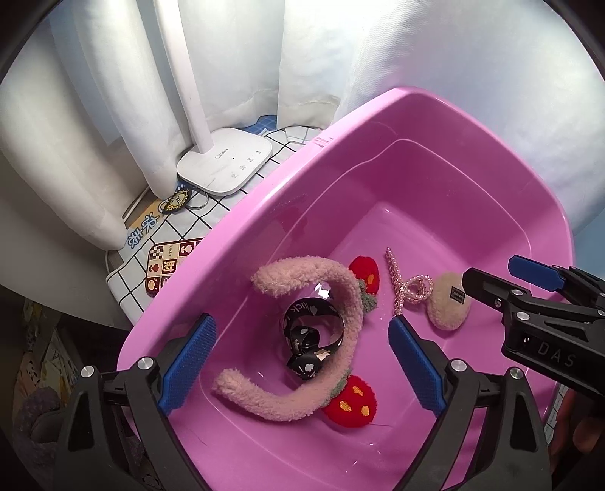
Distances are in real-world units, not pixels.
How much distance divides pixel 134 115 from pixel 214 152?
168mm

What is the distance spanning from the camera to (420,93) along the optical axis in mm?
169

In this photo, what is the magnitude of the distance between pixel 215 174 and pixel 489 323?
423mm

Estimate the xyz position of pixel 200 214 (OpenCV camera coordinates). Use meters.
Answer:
(-0.151, -0.057, 0.317)

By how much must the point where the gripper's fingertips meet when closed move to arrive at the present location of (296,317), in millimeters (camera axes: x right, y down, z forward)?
(-6, 27, 86)

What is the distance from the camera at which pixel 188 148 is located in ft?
1.14

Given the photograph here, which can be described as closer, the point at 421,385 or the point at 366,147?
the point at 421,385

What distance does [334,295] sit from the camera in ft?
0.73

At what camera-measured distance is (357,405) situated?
7.64 inches

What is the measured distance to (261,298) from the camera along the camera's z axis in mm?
171

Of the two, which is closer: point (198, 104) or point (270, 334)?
point (270, 334)

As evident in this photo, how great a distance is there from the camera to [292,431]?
0.17 m

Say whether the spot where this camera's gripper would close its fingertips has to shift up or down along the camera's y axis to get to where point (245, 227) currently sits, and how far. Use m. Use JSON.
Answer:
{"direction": "up", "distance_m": 0.046}

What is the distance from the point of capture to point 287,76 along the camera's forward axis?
0.27 meters

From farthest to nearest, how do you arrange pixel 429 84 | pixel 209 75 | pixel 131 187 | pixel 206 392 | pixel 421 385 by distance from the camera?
pixel 131 187 > pixel 209 75 > pixel 429 84 > pixel 206 392 > pixel 421 385

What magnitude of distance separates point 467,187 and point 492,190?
3.4cm

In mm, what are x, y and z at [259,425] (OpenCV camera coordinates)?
(-33, 131, 137)

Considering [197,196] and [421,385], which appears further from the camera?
[197,196]

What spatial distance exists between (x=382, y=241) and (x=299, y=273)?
0.634 feet

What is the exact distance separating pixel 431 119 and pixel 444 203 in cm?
11.3

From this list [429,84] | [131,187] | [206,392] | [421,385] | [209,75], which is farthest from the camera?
[131,187]

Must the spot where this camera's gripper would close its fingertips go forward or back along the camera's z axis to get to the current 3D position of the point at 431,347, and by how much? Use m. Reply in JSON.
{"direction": "back", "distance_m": 0.053}

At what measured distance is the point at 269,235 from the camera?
0.13 m

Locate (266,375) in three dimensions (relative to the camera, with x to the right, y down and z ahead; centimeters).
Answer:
(-4.1, 13.7, 23.0)

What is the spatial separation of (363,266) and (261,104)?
1.186ft

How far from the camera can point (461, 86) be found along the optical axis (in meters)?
0.17

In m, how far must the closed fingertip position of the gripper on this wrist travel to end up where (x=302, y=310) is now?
0.09
